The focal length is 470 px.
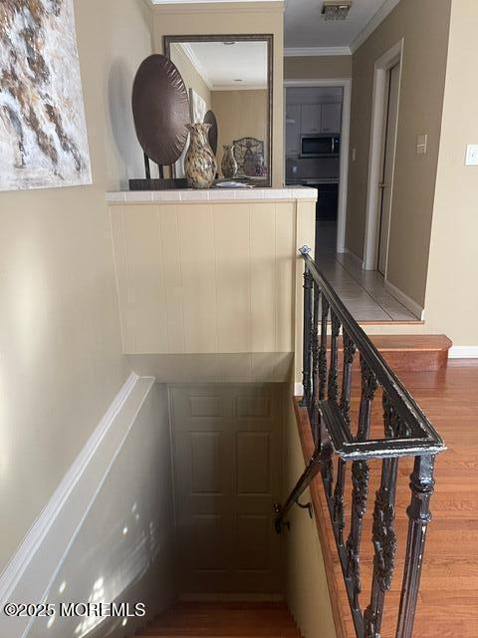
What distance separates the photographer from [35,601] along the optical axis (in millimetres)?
1399

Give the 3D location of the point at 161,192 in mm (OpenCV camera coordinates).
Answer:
(-381, -622, 2326)

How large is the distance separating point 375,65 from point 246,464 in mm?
3690

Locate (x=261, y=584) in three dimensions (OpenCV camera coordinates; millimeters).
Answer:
(191, 2257, 4004)

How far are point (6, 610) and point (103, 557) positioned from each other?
30.1 inches

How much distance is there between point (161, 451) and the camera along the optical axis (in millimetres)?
3297

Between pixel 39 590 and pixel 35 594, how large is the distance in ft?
0.05

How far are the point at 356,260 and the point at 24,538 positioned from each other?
439 centimetres

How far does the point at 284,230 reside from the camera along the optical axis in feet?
7.75

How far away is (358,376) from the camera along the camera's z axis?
2.90 m

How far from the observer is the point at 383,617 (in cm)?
136

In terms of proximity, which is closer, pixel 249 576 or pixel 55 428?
pixel 55 428

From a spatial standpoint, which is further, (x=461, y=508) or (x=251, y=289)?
(x=251, y=289)

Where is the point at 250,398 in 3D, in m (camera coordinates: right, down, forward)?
(0.08, 0.58, 3.48)

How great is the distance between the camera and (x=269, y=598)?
3.99 metres

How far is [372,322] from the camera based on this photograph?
3.16m

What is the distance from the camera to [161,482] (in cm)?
330

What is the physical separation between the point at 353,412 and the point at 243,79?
258 centimetres

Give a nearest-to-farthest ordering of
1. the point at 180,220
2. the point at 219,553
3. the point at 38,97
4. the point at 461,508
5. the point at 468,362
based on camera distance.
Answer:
the point at 38,97, the point at 461,508, the point at 180,220, the point at 468,362, the point at 219,553

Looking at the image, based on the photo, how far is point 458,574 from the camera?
1512mm

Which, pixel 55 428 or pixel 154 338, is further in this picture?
pixel 154 338

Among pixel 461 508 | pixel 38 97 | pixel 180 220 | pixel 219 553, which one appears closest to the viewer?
pixel 38 97

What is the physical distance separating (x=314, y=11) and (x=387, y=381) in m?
4.00
